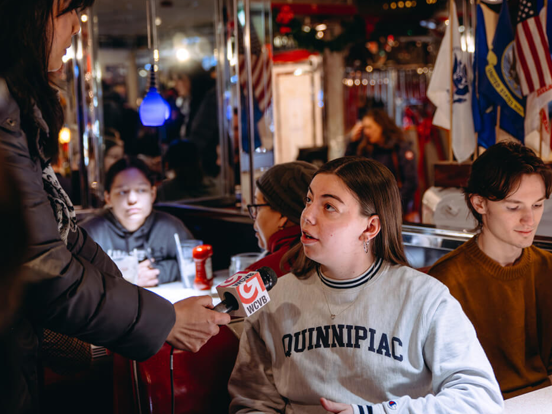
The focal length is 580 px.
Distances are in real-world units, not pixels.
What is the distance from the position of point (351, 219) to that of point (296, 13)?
754 cm

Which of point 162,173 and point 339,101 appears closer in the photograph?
point 162,173

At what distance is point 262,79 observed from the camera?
4.41 meters

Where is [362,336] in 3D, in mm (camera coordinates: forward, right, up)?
(1714, 255, -382)

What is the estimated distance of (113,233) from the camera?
384 cm

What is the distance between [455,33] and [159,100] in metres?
2.15

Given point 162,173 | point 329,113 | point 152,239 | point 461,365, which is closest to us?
point 461,365

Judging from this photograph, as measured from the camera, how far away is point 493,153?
87.8 inches

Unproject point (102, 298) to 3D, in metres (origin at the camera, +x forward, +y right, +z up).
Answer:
(1.43, -0.43, -0.23)

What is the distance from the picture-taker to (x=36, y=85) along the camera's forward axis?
146cm

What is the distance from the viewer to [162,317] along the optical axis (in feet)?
5.07

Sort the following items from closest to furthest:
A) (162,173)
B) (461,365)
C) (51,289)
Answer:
(51,289)
(461,365)
(162,173)

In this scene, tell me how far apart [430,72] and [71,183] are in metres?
6.12

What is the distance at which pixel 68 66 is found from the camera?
554cm

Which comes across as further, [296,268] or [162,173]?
[162,173]

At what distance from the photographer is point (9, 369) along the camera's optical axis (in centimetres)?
131

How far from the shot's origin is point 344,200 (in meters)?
1.79

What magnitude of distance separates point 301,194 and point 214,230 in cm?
207

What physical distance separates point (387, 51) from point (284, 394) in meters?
8.37

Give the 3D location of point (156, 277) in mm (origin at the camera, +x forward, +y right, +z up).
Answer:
(3414, -709, -422)

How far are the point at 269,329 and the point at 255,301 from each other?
26 cm

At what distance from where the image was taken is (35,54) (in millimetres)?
1429
